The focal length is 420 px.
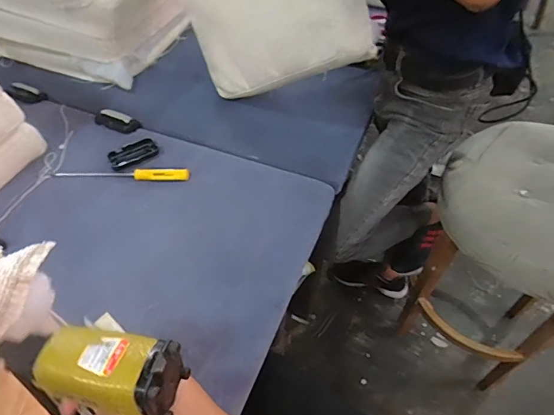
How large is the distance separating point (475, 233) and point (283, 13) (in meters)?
0.605

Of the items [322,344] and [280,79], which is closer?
[280,79]

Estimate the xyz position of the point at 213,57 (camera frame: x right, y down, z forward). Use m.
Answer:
(-0.157, -0.370, 1.021)

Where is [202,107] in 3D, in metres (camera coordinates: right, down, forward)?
(-0.191, -0.255, 1.047)

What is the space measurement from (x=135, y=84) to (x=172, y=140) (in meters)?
0.281

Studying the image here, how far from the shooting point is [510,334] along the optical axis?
5.214ft

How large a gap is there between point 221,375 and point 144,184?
44.7 centimetres

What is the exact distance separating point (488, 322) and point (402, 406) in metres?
0.518

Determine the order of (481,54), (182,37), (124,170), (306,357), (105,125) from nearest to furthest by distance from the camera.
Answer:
(481,54), (124,170), (105,125), (182,37), (306,357)

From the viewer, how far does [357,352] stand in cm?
150.5

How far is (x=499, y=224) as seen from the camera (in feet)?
2.989

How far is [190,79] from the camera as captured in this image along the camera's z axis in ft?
3.639

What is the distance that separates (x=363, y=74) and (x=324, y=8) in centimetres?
30.3

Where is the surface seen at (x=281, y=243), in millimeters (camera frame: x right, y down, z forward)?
(7, 71, 821)

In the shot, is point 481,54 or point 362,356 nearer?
point 481,54

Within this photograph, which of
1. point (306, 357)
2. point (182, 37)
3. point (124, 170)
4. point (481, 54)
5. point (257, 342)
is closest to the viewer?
point (257, 342)

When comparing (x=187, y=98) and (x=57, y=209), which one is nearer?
(x=57, y=209)

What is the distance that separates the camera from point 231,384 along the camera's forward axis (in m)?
0.643

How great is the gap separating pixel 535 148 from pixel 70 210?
106.9cm

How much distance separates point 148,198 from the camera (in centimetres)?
88.5

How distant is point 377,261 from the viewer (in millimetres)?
1589

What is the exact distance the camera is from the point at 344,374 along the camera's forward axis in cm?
144.5

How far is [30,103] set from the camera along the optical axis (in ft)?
3.629
